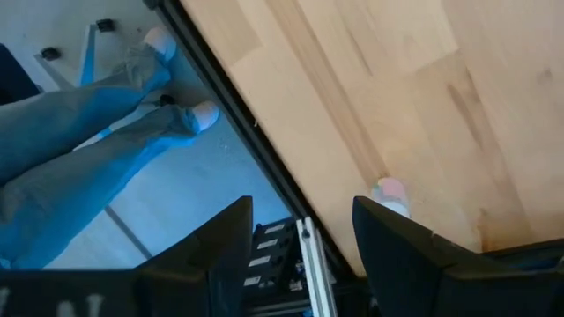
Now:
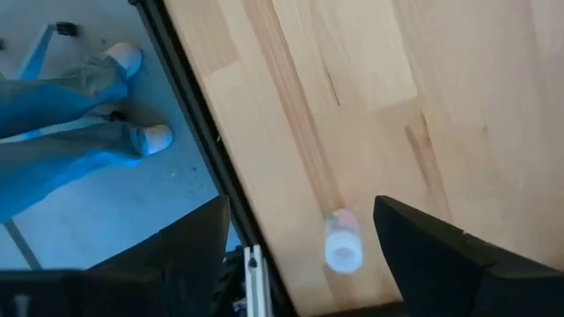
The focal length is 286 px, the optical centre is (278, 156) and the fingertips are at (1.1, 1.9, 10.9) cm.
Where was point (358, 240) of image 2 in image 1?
[405, 208]
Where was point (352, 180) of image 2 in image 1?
[395, 148]
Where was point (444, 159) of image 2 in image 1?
[496, 113]
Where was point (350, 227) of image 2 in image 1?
[395, 196]
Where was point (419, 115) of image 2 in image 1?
[463, 70]
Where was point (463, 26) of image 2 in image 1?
out of view
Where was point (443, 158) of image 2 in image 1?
[495, 113]
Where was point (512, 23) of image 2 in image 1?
out of view
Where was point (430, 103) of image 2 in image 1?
[474, 55]
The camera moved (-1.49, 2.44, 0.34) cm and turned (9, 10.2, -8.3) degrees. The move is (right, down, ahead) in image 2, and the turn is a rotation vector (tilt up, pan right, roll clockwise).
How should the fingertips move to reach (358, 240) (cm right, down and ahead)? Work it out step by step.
Match in image 1: (405, 208)
Lens distortion: small
Without the rotation = (405, 208) rotated by (-9, -10.2, 8.3) degrees = (341, 266)
Parallax in y = 266 - 240 = 26 px
Pixels from centre = 266 - 156 = 110 px
Depth = (focal length · move down - pixels from centre · move ahead) / parallax = (286 · 2.44 - 110 · 0.34) / 26 = (697.84 - 37.4) / 26 = 660.44 / 26 = 25.4 cm
Right of the camera = (x - centre x) · depth / focal length = (358 - 278) · 25.4 / 286 = 7.1 cm
Down from the camera = (y - centre y) · depth / focal length = (240 - 156) · 25.4 / 286 = 7.5 cm
Offset = (right, down, depth) - fingertips = (7.1, 7.5, 25.4) - (1.1, 1.9, 10.9) = (6.0, 5.6, 14.5) cm
Is that point where the fingertips would close? no
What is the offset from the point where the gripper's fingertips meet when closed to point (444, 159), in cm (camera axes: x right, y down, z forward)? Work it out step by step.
Match in image 1: (496, 113)
Lens distortion: small
Without the rotation = (496, 113) rotated by (-9, -10.2, 8.3) degrees = (424, 185)
Parallax in y = 185 - 159 = 26 px
Pixels from centre = 185 - 156 = 29 px
Depth = (focal length · move down - pixels from centre · move ahead) / parallax = (286 · 2.44 - 29 · 0.34) / 26 = (697.84 - 9.86) / 26 = 687.98 / 26 = 26.5 cm
Right of the camera = (x - centre x) · depth / focal length = (444 - 278) · 26.5 / 286 = 15.4 cm
Down from the camera = (y - centre y) · depth / focal length = (159 - 156) · 26.5 / 286 = 0.3 cm
Offset = (right, down, depth) - fingertips = (15.4, 0.3, 26.5) - (1.1, 1.9, 10.9) = (14.3, -1.6, 15.6) cm
Is that point where the fingertips would close? no
